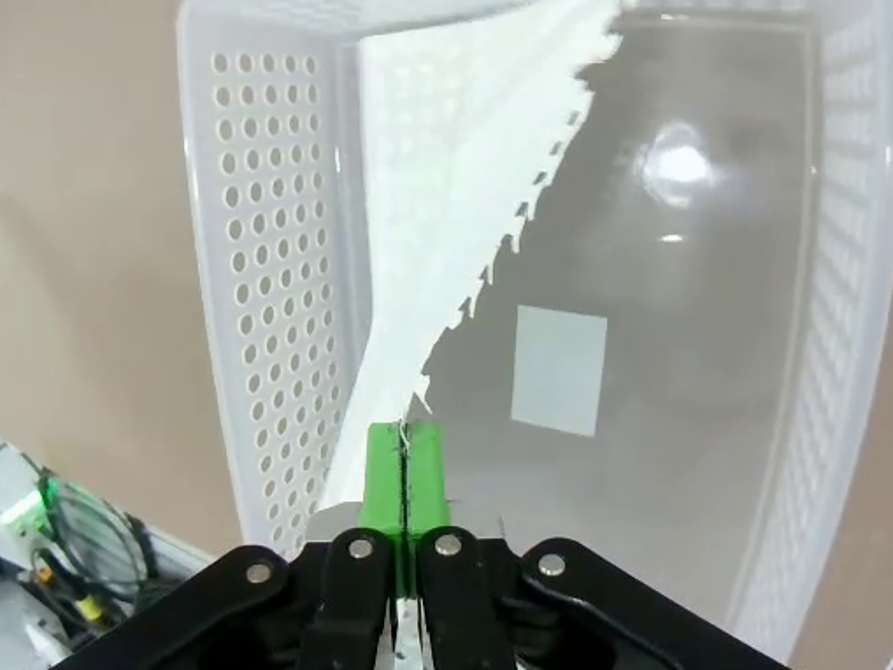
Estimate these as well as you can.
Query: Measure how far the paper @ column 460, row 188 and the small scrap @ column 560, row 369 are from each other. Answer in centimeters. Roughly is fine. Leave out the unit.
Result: 8
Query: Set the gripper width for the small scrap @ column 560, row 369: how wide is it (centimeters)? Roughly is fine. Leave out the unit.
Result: 4
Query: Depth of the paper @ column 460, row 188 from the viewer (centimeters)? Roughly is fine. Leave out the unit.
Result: 24
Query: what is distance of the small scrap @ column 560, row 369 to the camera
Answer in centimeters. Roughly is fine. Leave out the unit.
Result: 24
